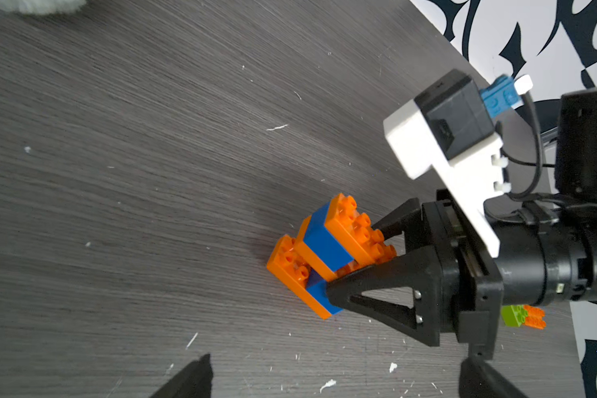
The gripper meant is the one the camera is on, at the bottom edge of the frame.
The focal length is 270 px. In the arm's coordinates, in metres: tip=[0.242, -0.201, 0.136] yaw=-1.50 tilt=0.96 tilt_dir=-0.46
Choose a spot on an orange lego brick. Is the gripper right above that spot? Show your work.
Orange lego brick: pixel (347, 224)
Where the gripper would land: (227, 349)
Offset right in the picture: about 0.041 m
Offset up in the picture: about 0.071 m
Picture right, in the arm's axes = (cos(yaw), sin(yaw)) = (cos(-1.50), sin(-1.50)) = (0.071, -0.997)
Picture up, in the arm's axes = (-sin(yaw), cos(yaw)) = (0.997, 0.071)
Move = offset right * picture right + offset up * picture up = 0.041 * (0.071, -0.997) + 0.071 * (0.997, 0.071) = (0.074, -0.036) m
Goal = tip + move = (0.242, -0.201) + (0.074, -0.036) = (0.316, -0.237) m
Length of the move = sqrt(0.074^2 + (-0.036)^2) = 0.082 m
Lined up (within 0.02 m)? 0.082 >= 0.02, so no
